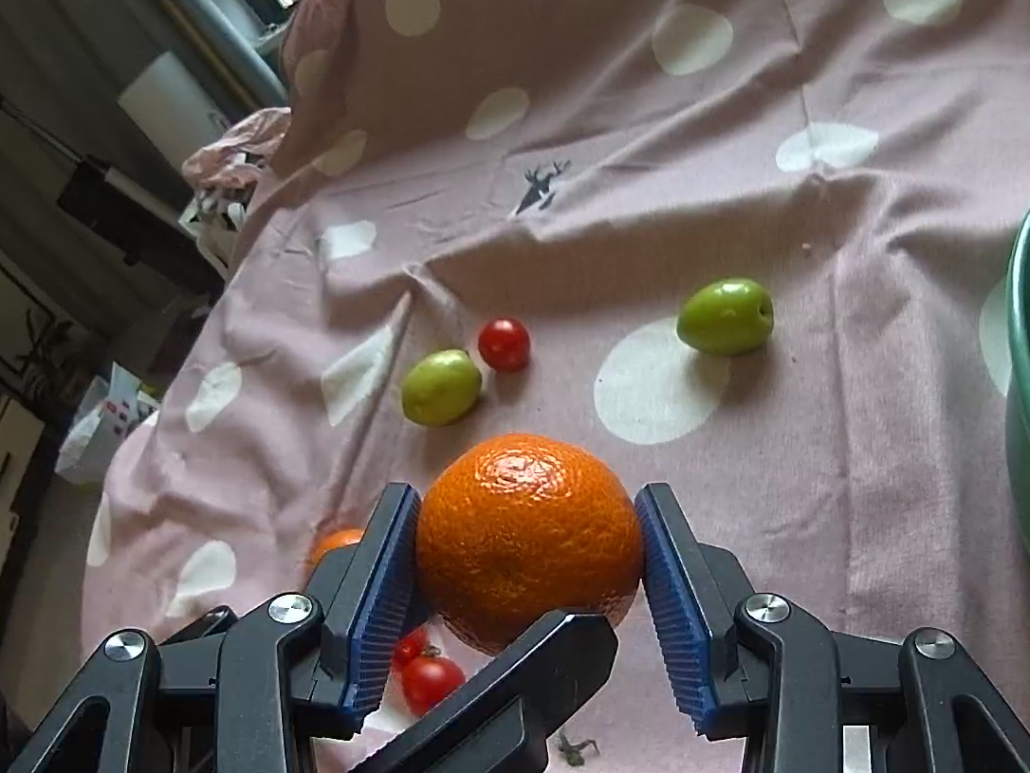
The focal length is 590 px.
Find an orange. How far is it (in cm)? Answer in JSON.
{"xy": [525, 525], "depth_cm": 9.7}
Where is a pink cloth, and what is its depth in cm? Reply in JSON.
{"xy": [805, 46], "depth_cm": 35.1}
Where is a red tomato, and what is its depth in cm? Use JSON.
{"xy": [431, 679], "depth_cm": 20.5}
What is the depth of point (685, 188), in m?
0.32
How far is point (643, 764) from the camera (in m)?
0.17
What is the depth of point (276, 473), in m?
0.35
